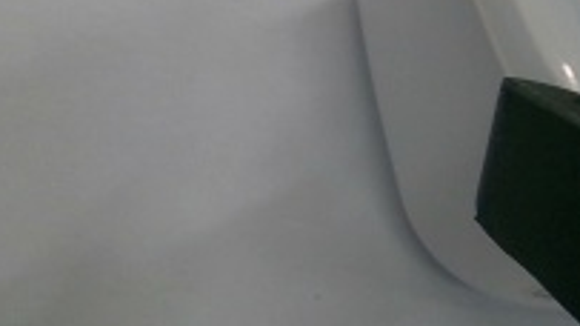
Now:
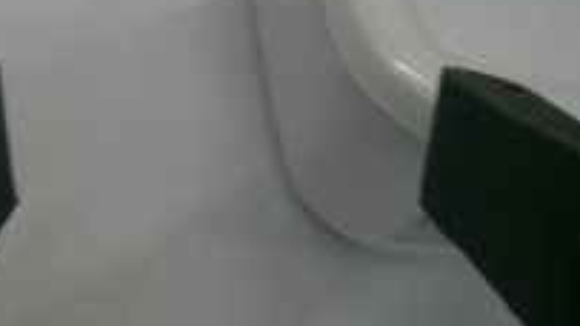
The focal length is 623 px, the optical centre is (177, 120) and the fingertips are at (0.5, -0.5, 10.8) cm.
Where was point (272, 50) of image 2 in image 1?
[385, 69]
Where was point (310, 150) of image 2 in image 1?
[427, 186]
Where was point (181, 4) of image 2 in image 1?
[277, 13]
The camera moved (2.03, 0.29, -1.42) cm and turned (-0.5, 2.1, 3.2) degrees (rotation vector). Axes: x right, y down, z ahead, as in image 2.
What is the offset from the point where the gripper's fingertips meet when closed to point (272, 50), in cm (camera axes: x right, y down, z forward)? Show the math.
Same point in image 1: (385, 69)
Lens distortion: small
Corrected for the turn = (385, 69) rotated by (0.5, -2.1, -3.2) degrees = (357, 53)
Disparity in x = 357 − 272 = 85 px
Pixels from centre = 357 − 177 = 180 px
Depth = (focal length × move right − pixels from centre × move ahead) ÷ disparity = (623 × 2.03 − 180 × (-1.42)) ÷ 85 = (1264.69 − (-255.6)) ÷ 85 = 1520.29 ÷ 85 = 17.9 cm
Right of the camera = (x − centre x) × depth ÷ focal length = (272 − 177) × 17.9 ÷ 623 = 2.7 cm
Down from the camera = (y − centre y) × depth ÷ focal length = (50 − 120) × 17.9 ÷ 623 = -2.0 cm
Offset = (right, down, depth) − fingertips = (2.7, -2.0, 17.9) − (0.5, -0.5, 10.8) = (2.2, -1.5, 7.1) cm
Between the fingers? no
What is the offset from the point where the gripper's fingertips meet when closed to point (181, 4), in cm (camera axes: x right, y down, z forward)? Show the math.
Same point in image 1: (277, 13)
Lens distortion: small
Corrected for the turn = (277, 13) rotated by (0.5, -2.1, -3.2) degrees = (248, 3)
Disparity in x = 248 − 181 = 67 px
Pixels from centre = 248 − 177 = 71 px
Depth = (focal length × move right − pixels from centre × move ahead) ÷ disparity = (623 × 2.03 − 71 × (-1.42)) ÷ 67 = (1264.69 − (-100.82)) ÷ 67 = 1365.51 ÷ 67 = 20.4 cm
Right of the camera = (x − centre x) × depth ÷ focal length = (181 − 177) × 20.4 ÷ 623 = 0.1 cm
Down from the camera = (y − centre y) × depth ÷ focal length = (4 − 120) × 20.4 ÷ 623 = -3.8 cm
Offset = (right, down, depth) − fingertips = (0.1, -3.8, 20.4) − (0.5, -0.5, 10.8) = (-0.4, -3.3, 9.6) cm
Between the fingers? no
